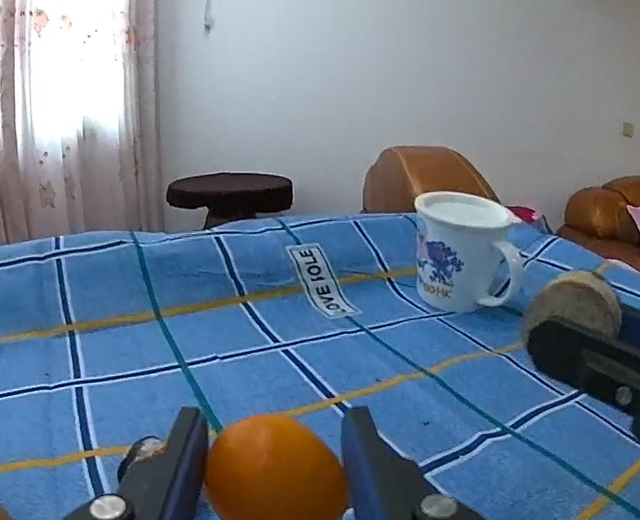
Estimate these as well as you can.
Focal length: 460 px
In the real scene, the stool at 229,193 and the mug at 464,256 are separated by 1.728 meters, point to point.
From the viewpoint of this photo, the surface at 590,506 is 0.185 meters away.
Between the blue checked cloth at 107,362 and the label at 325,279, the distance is 0.217 meters.
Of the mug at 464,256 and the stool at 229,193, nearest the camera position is the mug.
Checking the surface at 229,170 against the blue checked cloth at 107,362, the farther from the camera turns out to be the surface at 229,170.
